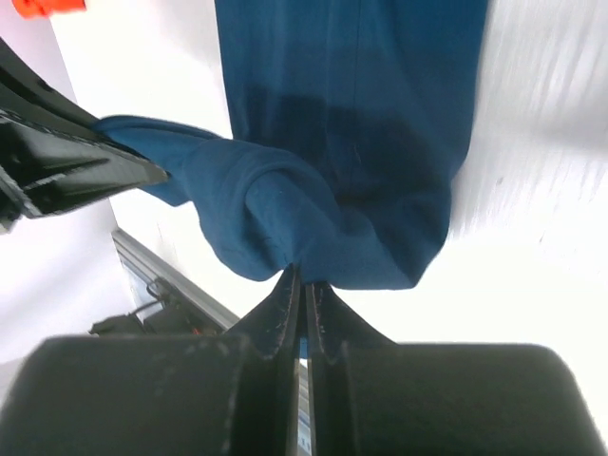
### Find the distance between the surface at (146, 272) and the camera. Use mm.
~695 mm.

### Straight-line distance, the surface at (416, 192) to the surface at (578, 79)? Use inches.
~3.4 in.

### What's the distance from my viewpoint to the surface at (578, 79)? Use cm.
~15.1 cm.

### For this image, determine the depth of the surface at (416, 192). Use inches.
~8.2 in.

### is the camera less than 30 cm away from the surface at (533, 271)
Yes.

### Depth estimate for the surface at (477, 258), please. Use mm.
~213 mm.

